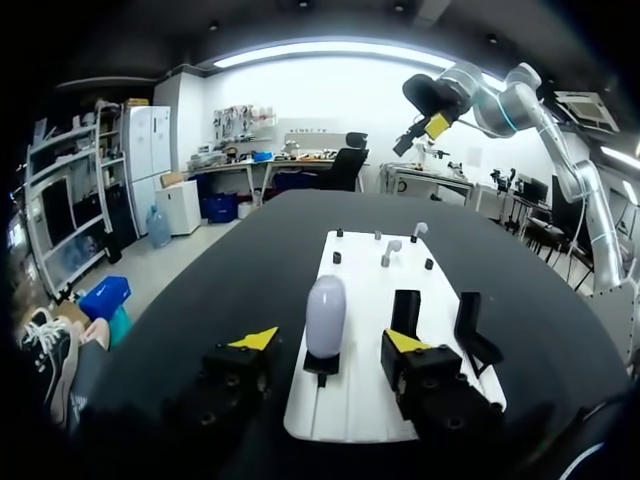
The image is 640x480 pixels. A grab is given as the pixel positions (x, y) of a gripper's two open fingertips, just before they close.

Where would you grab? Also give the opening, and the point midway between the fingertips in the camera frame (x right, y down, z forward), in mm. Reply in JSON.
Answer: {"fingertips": [[290, 330], [361, 334]], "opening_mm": 45, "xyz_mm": [-6, 52, 126]}

